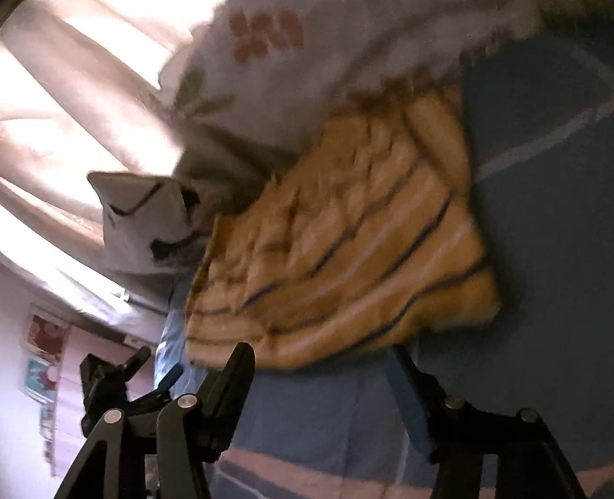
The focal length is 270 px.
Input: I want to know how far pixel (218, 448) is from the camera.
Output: 5.8 centimeters
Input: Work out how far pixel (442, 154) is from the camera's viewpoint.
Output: 15.9 centimeters
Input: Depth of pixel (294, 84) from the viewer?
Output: 26.7 centimeters
